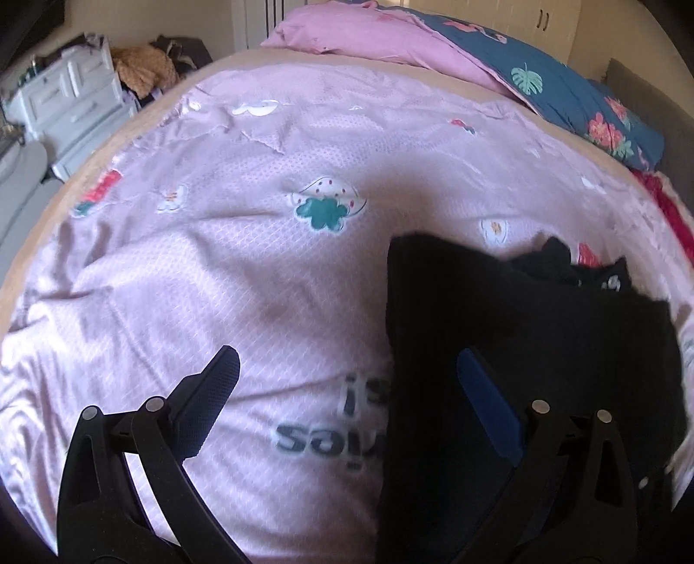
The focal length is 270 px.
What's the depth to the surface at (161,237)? 15.7 cm
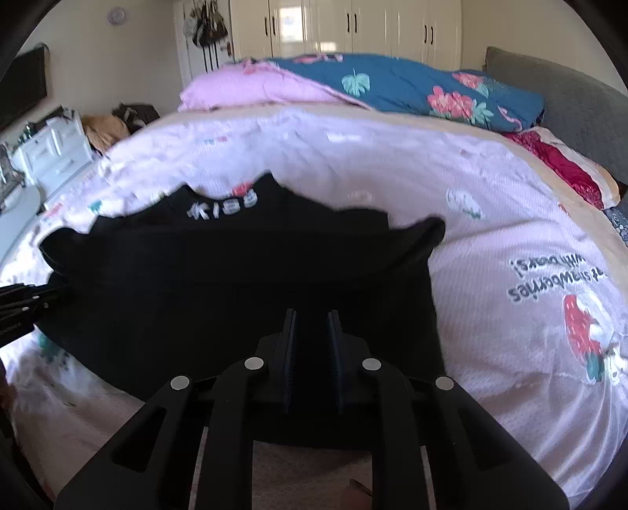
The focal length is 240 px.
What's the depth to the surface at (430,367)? 12.9 cm
